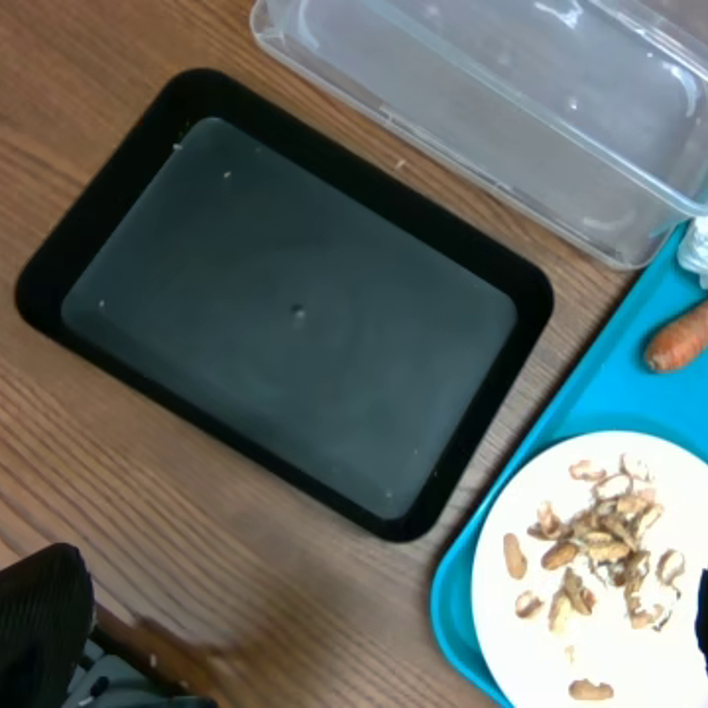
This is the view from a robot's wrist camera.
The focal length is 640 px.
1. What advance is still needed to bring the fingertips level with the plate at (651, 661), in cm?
The plate at (651, 661): 19.3 cm.
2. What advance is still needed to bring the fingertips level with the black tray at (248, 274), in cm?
The black tray at (248, 274): 31.0 cm.
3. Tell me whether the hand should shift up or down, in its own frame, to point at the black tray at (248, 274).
It's down.
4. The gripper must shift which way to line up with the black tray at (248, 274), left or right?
Left, as far as I can tell.
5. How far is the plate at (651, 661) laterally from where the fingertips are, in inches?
About 6.1 in right.
